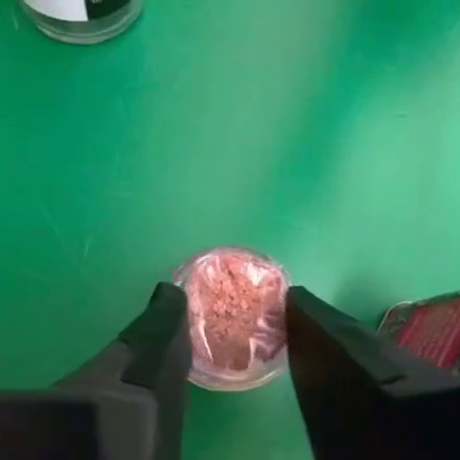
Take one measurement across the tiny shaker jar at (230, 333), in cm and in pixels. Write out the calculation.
Real size: about 3.6 cm
Edges: (230, 248), (230, 390)
Size in pixels = 390 - 248 = 142 px
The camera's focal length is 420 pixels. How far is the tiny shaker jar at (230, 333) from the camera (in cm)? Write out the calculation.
Depth = focal length * real size / size in pixels = 420 * 3.6 / 142 = 10.6 cm
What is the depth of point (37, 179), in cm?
16.5
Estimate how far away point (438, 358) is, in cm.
10.7
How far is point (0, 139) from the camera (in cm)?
16.8
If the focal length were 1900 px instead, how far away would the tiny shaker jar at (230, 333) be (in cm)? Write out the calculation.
Depth = focal length * real size / size in pixels = 1900 * 3.6 / 142 = 48.2 cm
